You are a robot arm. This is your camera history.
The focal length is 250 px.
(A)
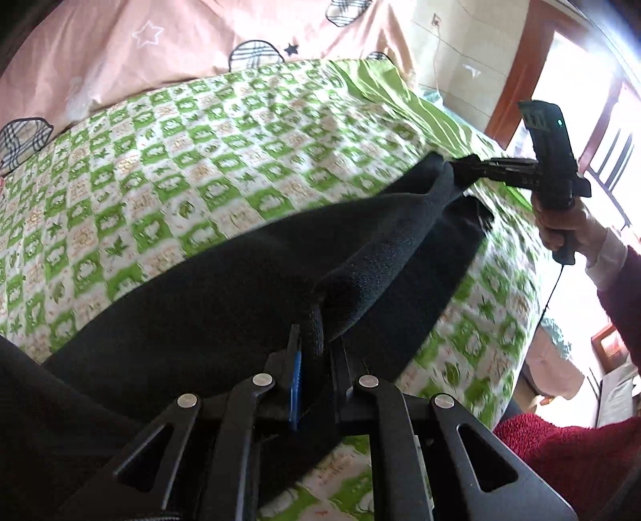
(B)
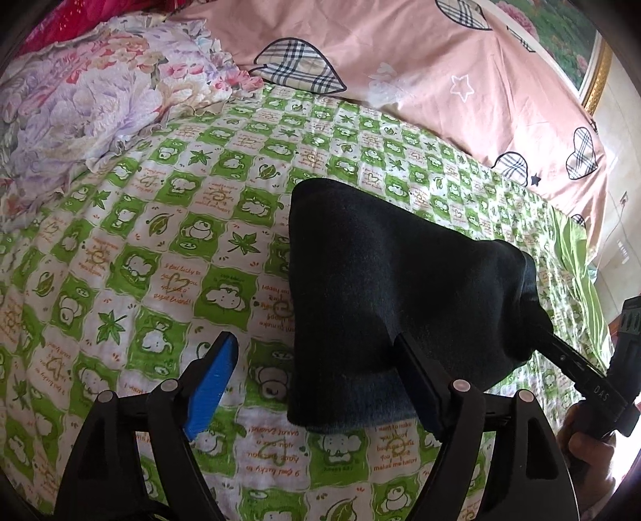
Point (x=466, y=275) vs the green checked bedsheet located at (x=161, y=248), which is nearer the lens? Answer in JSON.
{"result": "point (x=466, y=275)"}
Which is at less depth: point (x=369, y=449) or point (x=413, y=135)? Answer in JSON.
{"result": "point (x=369, y=449)"}
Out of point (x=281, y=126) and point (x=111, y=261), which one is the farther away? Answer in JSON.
{"result": "point (x=281, y=126)"}
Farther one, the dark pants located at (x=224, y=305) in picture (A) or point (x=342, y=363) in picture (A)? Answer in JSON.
{"result": "dark pants located at (x=224, y=305) in picture (A)"}
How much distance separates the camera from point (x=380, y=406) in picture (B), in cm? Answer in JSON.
{"result_cm": 9.6}
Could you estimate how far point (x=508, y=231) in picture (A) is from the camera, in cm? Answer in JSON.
{"result_cm": 27.9}
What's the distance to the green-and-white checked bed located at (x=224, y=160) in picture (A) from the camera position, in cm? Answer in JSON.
{"result_cm": 27.8}
